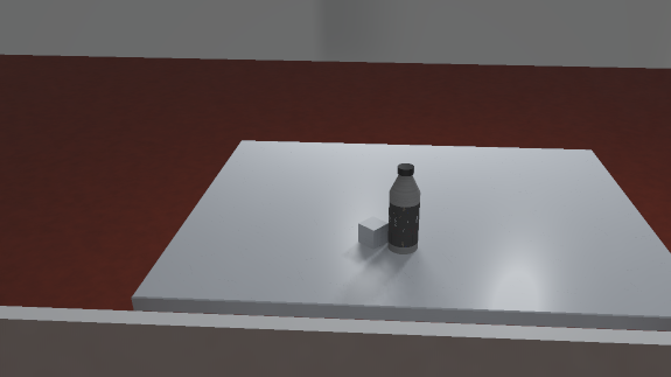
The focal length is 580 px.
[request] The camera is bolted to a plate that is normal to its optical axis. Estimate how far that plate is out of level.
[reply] 65 degrees
